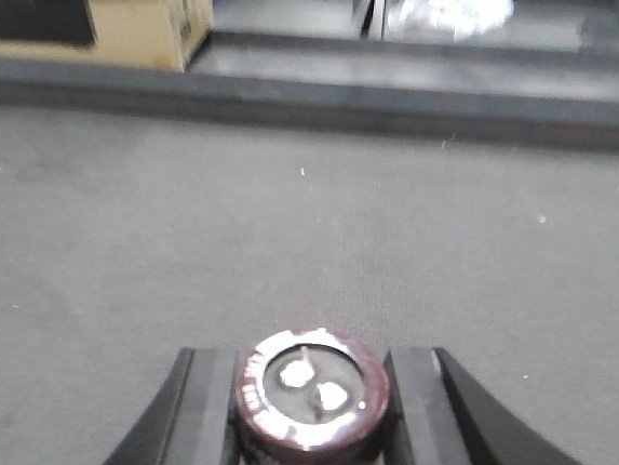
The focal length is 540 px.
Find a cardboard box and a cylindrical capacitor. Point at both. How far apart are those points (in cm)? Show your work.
Cardboard box: at (133, 32), depth ~ 78.9 cm
Cylindrical capacitor: at (313, 386), depth ~ 10.2 cm
Difference in the image plane ~ 42.2 cm
Depth difference = 78.9 - 10.2 = 68.7 cm
Straight-line distance = sqrt(difference in the image plane**2 + depth difference**2) = sqrt(42.2**2 + 68.7**2) = 80.6 cm
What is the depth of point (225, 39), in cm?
102.3
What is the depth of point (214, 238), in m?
0.613
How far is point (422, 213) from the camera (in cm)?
65.3
